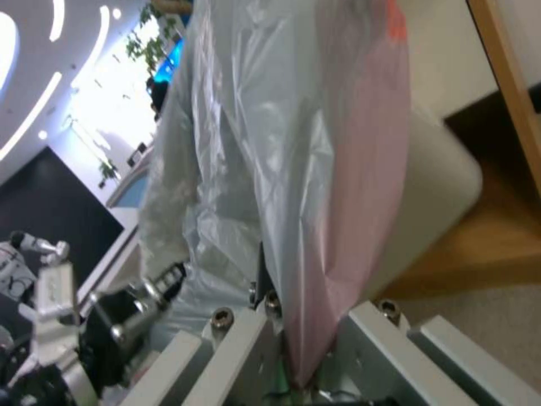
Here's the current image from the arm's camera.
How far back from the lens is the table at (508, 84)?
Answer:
From the viewpoint of this photo, the table at (508, 84) is 312 mm away.
